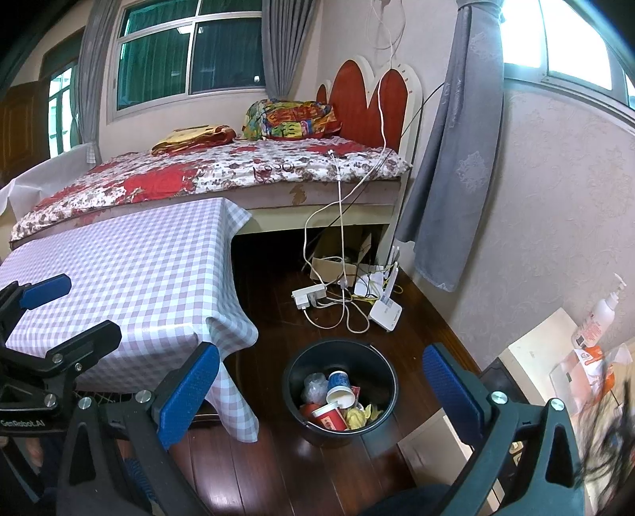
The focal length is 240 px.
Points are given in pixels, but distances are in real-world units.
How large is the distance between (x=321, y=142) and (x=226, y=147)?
0.539 m

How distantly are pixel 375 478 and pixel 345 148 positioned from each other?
49.88 inches

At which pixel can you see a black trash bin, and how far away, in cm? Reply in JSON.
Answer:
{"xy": [380, 371], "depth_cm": 53.6}

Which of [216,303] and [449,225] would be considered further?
[449,225]

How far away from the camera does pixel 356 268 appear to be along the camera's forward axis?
106.0cm

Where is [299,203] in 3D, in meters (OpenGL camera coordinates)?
(-0.077, 0.255, -0.856)

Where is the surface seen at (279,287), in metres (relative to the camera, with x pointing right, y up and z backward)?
(-0.175, -0.058, -1.046)

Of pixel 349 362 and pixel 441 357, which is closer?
pixel 441 357

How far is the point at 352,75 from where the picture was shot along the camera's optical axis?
109.5 cm

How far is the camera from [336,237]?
1.210 metres

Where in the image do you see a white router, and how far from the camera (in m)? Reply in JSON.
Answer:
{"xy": [386, 312], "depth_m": 0.922}

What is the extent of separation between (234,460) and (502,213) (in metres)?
1.004

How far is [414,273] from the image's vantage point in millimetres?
1016

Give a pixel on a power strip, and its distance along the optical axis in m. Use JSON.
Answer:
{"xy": [308, 296], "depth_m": 0.954}

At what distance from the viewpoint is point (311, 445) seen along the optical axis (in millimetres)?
545

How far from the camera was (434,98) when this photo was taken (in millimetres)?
668

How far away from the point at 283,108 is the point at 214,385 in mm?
1633

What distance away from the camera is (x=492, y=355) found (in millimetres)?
615

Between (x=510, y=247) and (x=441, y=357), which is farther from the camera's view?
(x=510, y=247)

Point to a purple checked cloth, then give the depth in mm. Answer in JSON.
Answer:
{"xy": [131, 270], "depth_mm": 396}

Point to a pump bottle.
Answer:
(595, 317)

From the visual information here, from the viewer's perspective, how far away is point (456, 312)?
2.567 feet
